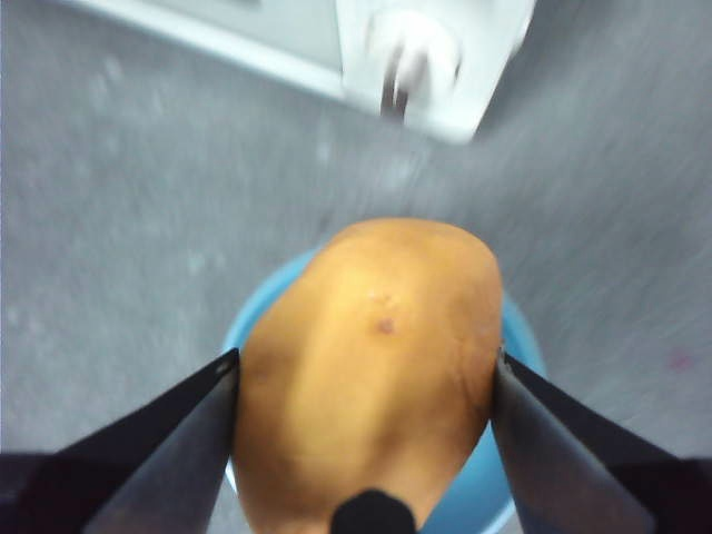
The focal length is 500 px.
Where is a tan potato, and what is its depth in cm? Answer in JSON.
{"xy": [369, 362], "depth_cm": 9.7}
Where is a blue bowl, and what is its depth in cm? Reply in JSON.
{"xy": [475, 505], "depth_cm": 19.1}
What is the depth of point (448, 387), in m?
0.10
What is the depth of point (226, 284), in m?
0.25
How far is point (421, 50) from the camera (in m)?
0.18
